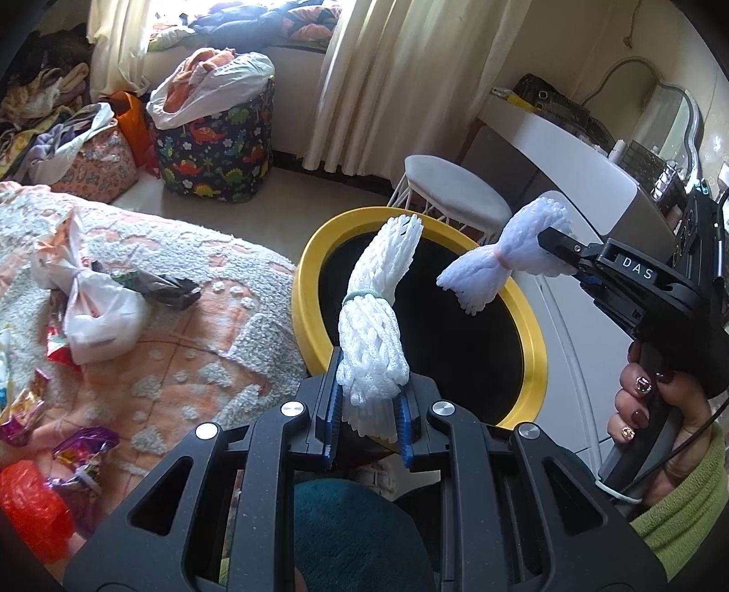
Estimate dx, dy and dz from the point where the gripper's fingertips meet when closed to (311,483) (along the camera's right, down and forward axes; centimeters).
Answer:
(-3.8, 10.4, 3.3)

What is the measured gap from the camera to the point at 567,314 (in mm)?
456

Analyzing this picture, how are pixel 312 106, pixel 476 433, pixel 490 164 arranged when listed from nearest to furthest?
pixel 476 433, pixel 312 106, pixel 490 164

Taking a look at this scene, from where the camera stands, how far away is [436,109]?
0.932m

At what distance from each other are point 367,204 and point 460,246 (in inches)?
40.91

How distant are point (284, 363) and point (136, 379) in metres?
0.121

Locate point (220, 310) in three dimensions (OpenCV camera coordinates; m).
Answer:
(-0.115, 0.017, 0.204)

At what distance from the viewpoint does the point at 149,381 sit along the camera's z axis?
14.2 centimetres

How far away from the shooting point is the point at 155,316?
0.563 feet

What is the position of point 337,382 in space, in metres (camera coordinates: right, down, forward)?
(-0.009, 0.031, 0.091)

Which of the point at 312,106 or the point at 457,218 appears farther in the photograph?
the point at 312,106

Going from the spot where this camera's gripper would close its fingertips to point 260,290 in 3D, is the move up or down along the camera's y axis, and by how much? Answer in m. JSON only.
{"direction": "up", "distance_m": 0.034}

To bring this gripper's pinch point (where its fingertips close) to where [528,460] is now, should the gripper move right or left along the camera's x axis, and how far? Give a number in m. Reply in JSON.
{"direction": "right", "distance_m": 0.040}

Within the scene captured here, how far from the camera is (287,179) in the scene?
124.8 cm

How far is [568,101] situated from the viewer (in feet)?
2.319

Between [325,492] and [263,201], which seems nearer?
[325,492]

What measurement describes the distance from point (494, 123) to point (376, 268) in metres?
1.108

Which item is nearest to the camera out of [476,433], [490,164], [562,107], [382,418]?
[476,433]

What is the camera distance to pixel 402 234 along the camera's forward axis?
5.85 inches

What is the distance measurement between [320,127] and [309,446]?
1180 mm

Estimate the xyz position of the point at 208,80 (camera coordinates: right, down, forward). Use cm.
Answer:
(-51.2, -68.6, 61.9)

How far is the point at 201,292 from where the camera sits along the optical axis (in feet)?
0.664

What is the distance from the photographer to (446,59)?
77.8 cm

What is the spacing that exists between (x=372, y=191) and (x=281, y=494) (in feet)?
4.644

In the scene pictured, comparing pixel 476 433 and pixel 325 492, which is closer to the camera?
pixel 476 433

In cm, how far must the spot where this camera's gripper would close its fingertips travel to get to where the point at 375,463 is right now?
53.4

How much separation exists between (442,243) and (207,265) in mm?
265
